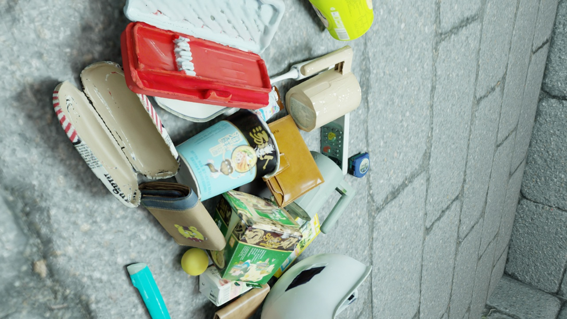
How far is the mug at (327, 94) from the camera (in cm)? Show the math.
Edges: (286, 108), (355, 76)
Actual size ≈ 12.7 cm
Size in the image = √((355 - 286)² + (108 - 76)²) = 76 px
Focal length ≈ 410 px
Distance = focal length · actual size / size in the image = 410 · 12.7 / 76 = 68.5 cm
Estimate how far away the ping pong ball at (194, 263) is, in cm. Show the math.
Edges: (180, 261), (208, 261)
Actual size ≈ 4.2 cm
Size in the image = 208 - 180 = 28 px
Distance = focal length · actual size / size in the image = 410 · 4.2 / 28 = 61.5 cm
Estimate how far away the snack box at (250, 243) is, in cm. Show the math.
Edges: (254, 195), (255, 284)
Actual size ≈ 13.4 cm
Size in the image = √((255 - 254)² + (284 - 195)²) = 89 px
Distance = focal length · actual size / size in the image = 410 · 13.4 / 89 = 61.7 cm
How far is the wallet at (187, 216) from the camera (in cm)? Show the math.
Edges: (153, 181), (214, 250)
Actual size ≈ 12.2 cm
Size in the image = √((214 - 153)² + (250 - 181)²) = 92 px
Distance = focal length · actual size / size in the image = 410 · 12.2 / 92 = 54.4 cm
